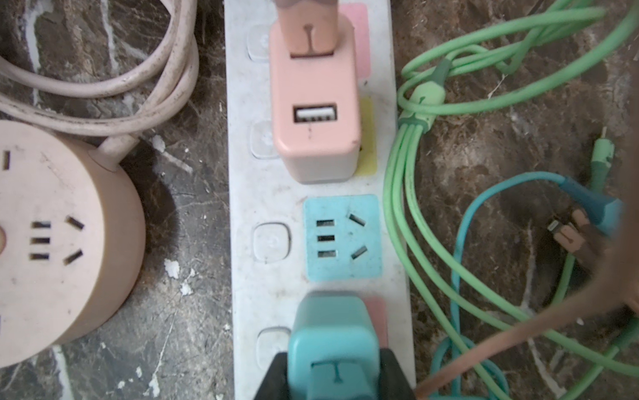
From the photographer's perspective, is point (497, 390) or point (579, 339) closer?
point (497, 390)

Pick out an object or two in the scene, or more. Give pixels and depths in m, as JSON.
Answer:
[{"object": "vacant teal socket", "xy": [341, 238], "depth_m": 0.124}, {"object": "pink adapter", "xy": [315, 114], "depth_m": 0.082}, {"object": "round pink socket", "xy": [16, 243], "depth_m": 0.129}]

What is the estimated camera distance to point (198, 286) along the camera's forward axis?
6.07 inches

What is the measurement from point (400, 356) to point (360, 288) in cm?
3.2

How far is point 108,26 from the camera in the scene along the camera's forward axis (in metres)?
0.167

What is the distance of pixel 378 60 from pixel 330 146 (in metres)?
0.072

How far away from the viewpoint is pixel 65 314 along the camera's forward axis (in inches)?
4.98

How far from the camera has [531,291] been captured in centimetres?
14.9

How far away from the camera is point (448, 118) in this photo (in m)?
0.158

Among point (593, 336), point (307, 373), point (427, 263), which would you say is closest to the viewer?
point (307, 373)

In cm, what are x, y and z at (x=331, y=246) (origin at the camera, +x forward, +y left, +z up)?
(12.4, -0.6, -1.9)

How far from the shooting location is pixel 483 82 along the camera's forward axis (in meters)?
0.159

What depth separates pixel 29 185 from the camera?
131 millimetres

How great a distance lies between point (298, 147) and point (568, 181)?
13.4cm

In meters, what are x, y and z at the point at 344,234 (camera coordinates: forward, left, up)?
(0.124, -0.011, -0.014)

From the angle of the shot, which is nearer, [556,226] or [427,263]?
[427,263]

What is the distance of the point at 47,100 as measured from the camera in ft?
0.542

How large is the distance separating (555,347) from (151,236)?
22.4cm
